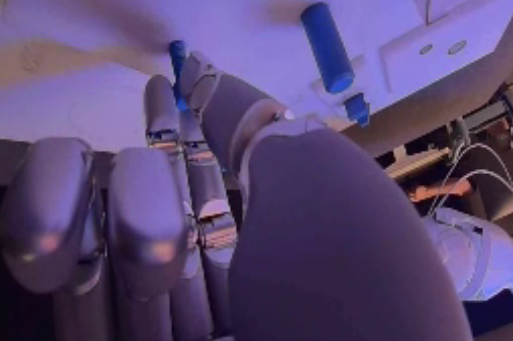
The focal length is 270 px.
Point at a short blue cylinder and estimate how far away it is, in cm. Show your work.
Location: (332, 59)
Opposite edges: (313, 7), (343, 91)
Span in the image = sqrt((343 - 313)^2 + (91 - 7)^2) = 89 px
True span ≈ 4.1 cm
Depth = focal length * true span / span in the image = 270 * 4.1 / 89 = 12.4 cm
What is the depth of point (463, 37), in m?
0.214
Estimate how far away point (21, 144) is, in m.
0.161
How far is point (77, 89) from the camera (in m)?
0.148
